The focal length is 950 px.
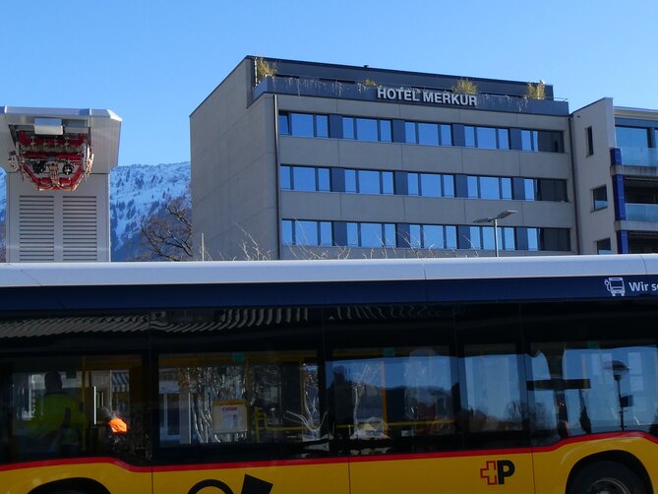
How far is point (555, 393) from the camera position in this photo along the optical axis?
10791 mm

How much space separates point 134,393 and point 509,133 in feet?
165

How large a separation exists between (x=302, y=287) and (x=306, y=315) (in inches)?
12.7

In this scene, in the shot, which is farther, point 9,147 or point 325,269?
point 9,147

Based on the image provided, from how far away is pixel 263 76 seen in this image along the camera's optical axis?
180ft

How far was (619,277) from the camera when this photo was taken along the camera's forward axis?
11.3 m

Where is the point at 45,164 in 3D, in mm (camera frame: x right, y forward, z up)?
(-4444, 15025, 1286)

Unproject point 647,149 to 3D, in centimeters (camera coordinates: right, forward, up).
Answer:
(1885, 5632, 578)

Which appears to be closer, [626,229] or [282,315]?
[282,315]

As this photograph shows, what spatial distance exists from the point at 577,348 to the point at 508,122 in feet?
158

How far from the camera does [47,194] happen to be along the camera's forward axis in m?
15.5

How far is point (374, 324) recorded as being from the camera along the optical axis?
34.8ft

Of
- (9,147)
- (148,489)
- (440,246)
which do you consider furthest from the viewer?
(440,246)

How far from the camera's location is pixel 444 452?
1036cm

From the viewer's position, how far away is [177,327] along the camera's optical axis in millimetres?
10152

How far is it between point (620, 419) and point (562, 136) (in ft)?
164

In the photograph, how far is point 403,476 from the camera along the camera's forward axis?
1021cm

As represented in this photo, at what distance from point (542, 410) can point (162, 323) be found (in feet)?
14.3

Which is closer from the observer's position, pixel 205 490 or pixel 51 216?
pixel 205 490

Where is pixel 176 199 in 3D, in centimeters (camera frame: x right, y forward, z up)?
(-1116, 6993, 348)

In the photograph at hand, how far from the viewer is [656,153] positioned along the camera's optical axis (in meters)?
56.3

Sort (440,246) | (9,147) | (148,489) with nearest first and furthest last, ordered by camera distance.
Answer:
(148,489) < (9,147) < (440,246)

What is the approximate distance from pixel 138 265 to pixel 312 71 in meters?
47.3
